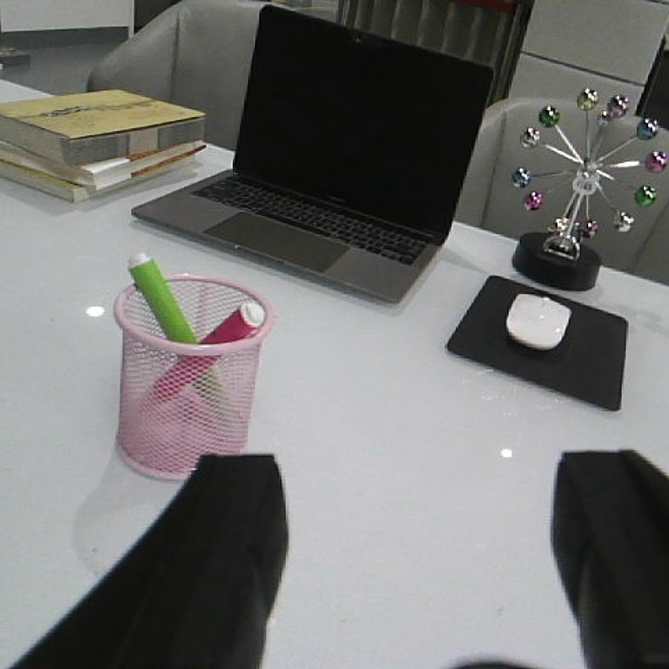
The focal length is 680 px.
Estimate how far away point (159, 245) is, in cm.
68.9
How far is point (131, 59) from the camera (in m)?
1.191
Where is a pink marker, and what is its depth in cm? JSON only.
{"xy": [244, 321], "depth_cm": 38.1}
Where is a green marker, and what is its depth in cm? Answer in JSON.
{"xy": [148, 278], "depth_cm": 40.9}
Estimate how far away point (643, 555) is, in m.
0.088
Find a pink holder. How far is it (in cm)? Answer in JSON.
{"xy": [186, 393], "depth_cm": 39.1}
